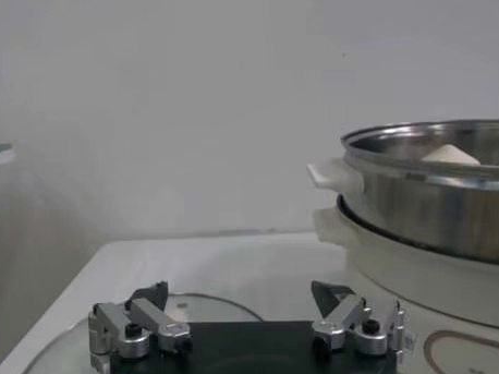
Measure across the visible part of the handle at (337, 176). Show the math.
Actual size ≈ 4.8 cm
Endpoints: (311, 176), (362, 176)
Size in the image = 362 - 311 = 51 px
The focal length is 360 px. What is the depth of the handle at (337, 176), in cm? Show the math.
Distance from the camera = focal length × actual size / size in the image = 360 × 4.8 / 51 = 33.9 cm
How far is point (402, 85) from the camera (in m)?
0.62
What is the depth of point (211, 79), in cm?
63.6
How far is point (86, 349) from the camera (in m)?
0.42
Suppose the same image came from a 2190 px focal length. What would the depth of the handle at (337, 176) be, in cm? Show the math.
Distance from the camera = focal length × actual size / size in the image = 2190 × 4.8 / 51 = 206.1 cm
